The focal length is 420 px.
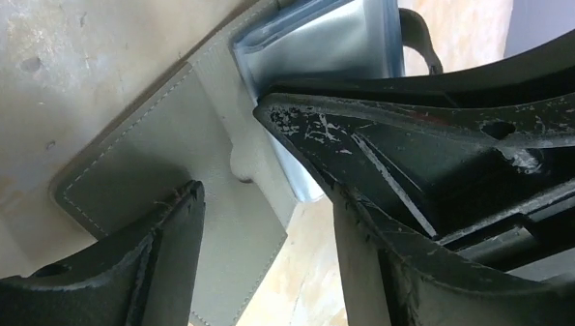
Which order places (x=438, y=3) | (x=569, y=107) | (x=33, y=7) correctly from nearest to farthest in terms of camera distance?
(x=33, y=7) < (x=569, y=107) < (x=438, y=3)

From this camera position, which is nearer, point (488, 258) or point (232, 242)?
point (488, 258)

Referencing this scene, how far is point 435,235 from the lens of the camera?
152mm

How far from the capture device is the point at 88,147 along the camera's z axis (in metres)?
0.12

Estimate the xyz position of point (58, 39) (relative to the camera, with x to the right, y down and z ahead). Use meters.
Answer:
(-0.058, -0.031, 0.101)

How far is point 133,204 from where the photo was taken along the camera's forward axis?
13.3 cm

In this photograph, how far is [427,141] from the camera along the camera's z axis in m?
0.14

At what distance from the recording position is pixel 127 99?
12.2 cm

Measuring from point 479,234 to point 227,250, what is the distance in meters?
0.10

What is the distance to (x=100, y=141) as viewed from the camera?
0.392 feet

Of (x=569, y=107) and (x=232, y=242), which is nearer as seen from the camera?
(x=569, y=107)

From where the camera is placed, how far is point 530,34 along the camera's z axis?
547 millimetres

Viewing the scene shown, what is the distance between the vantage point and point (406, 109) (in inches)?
5.56

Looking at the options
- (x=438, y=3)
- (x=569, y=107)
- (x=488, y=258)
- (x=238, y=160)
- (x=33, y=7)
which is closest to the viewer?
(x=33, y=7)

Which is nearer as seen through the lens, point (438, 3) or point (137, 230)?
point (137, 230)

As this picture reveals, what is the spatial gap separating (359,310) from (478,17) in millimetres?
365

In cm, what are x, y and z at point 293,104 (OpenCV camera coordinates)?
(0.2, -2.1, 14.7)

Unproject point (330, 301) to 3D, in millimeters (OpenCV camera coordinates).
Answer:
(30, 96, 299)

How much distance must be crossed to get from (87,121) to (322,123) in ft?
0.25

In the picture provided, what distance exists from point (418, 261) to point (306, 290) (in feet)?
0.62

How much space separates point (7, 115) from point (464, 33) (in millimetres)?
365

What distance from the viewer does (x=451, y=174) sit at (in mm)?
149

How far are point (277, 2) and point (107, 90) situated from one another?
77 millimetres
